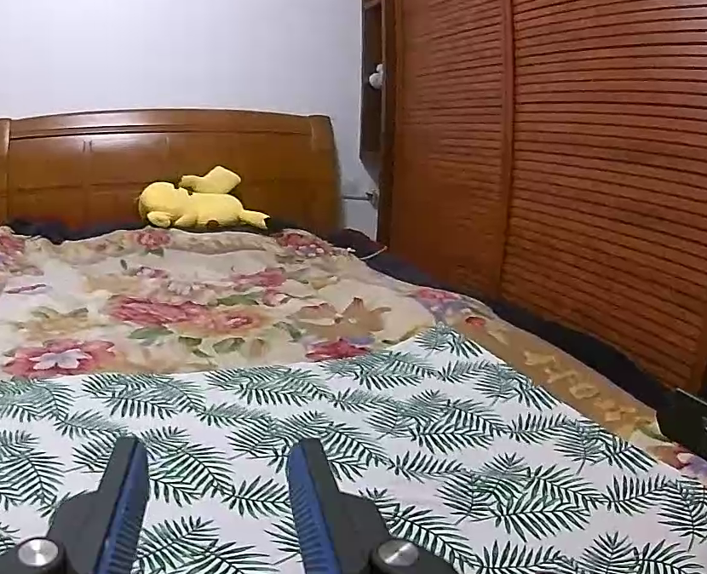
farther from camera: the yellow plush toy at column 194, row 203 or the point at column 640, row 475?
Answer: the yellow plush toy at column 194, row 203
Can you measure the floral quilt at column 190, row 307 to the palm-leaf sheet at column 480, row 484?
Answer: 0.854 metres
I want the depth gap: how far behind the floral quilt at column 190, row 307 is the wooden headboard at column 160, row 161?
Answer: 0.716 metres
Does the point at column 227, row 20 lie beyond 1 metre of the camera? Return a boolean.
Answer: true
Of the palm-leaf sheet at column 480, row 484 and the point at column 30, row 106, which lies nearer to the camera?
Answer: the palm-leaf sheet at column 480, row 484
How far from the camera would you say the point at column 347, row 418 is?
Answer: 0.758 metres
